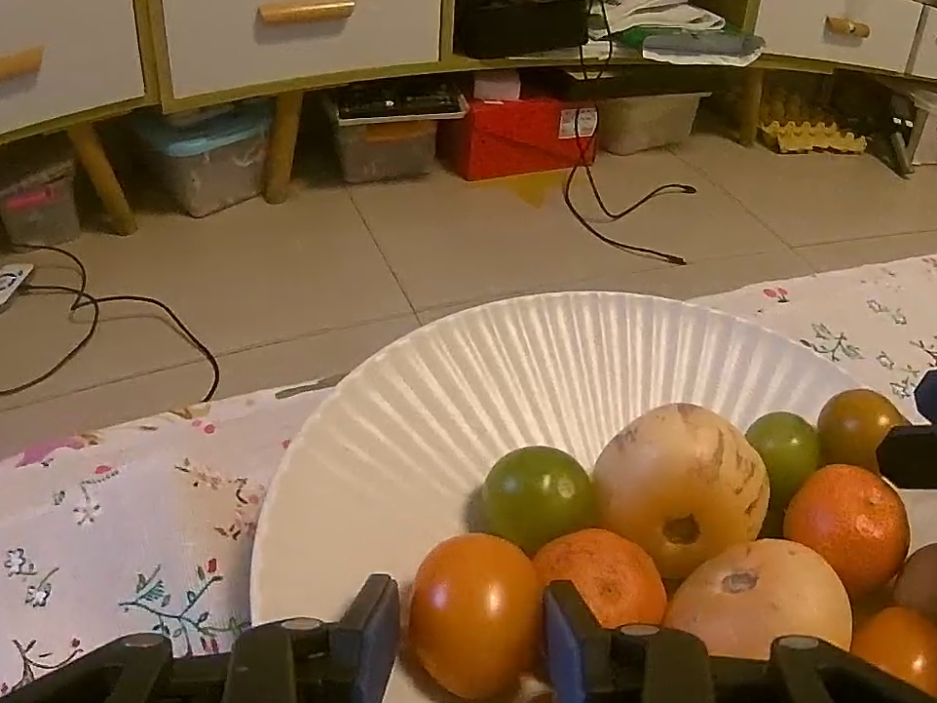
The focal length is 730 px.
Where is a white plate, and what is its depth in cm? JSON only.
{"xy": [381, 471], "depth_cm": 19.6}
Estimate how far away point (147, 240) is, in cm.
90.7
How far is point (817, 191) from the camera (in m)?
1.142
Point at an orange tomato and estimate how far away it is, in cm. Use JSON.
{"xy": [472, 625], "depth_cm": 15.3}
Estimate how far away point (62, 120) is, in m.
0.739
